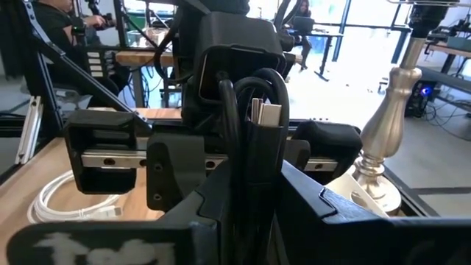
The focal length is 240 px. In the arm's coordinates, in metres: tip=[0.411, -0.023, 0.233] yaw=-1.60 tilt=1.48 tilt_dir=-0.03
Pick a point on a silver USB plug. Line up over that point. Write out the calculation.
Silver USB plug: at (265, 114)
Going straight down, the gripper lands at: (257, 172)
Offset right in the image ~ -0.001 m
Offset up in the image ~ -0.013 m, ignoring height (the point only appears above the landing spot because of the viewpoint)
Image right, in the arm's axes = (cos(yaw), sin(yaw)) = (cos(-1.60), sin(-1.60)) = (-0.029, -1.000)
Image up, in the arm's axes = (-sin(yaw), cos(yaw)) = (1.000, -0.029)
Move = offset right * image right + offset up * image up = -0.001 * (-0.029, -1.000) + (-0.013) * (1.000, -0.029) = (-0.013, 0.001) m
Target = tip + move = (0.411, -0.023) + (-0.013, 0.001) = (0.398, -0.022) m
Length of the move = sqrt((-0.013)**2 + 0.001**2) = 0.013 m
Lined up before the move (within 0.02 m)? 0.013 < 0.02, so yes
